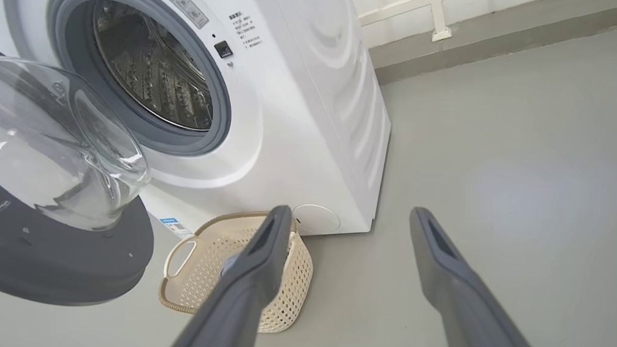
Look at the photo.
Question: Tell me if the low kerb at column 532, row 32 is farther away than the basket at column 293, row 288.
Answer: yes

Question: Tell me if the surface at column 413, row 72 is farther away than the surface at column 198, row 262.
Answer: yes

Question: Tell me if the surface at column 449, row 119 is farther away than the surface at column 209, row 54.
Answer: yes

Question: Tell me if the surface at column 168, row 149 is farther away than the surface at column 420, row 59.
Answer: no

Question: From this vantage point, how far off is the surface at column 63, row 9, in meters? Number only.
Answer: 0.487

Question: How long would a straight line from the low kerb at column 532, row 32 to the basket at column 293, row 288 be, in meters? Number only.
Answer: 1.046

